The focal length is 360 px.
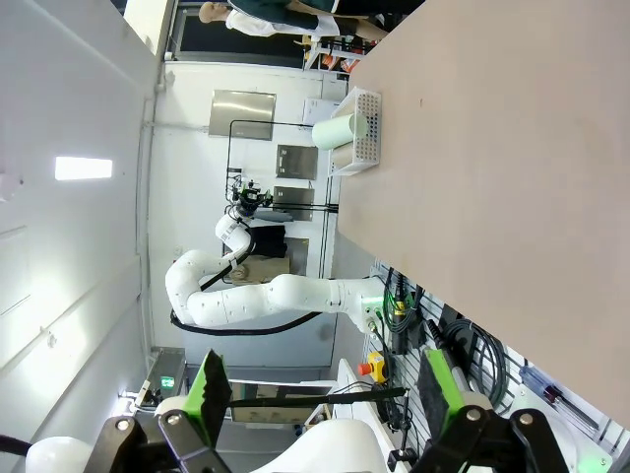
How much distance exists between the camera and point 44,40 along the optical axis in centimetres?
141.6

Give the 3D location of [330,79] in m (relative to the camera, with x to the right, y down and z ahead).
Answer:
(0.169, -2.169, 4.218)

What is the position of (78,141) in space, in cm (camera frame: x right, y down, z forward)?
(-184.9, -83.2, 224.1)

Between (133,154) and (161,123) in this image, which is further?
(161,123)

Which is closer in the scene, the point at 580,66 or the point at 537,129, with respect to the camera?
the point at 580,66

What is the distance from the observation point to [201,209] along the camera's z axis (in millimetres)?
4276

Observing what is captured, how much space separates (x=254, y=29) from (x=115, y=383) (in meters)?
3.714

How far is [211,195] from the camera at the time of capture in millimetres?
4263

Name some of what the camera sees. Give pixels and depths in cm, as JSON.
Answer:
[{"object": "mint cup", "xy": [335, 130], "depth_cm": 100.5}, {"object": "basket", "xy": [366, 128], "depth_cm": 86.5}]

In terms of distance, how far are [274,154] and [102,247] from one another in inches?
90.83

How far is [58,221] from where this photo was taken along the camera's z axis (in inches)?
83.55

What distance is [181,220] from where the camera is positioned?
13.987ft

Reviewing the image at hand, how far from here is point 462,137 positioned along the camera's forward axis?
0.522 meters

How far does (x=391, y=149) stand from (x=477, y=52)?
371mm

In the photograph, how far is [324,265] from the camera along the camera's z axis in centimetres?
478.7

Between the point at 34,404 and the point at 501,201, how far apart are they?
109.46 inches

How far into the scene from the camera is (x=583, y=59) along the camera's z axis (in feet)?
0.869

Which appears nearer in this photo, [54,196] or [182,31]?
[54,196]
